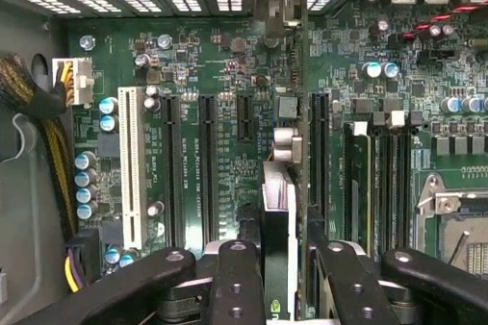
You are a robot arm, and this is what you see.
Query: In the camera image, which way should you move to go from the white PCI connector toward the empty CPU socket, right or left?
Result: Right.
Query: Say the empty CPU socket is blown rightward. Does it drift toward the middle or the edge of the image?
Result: The edge.
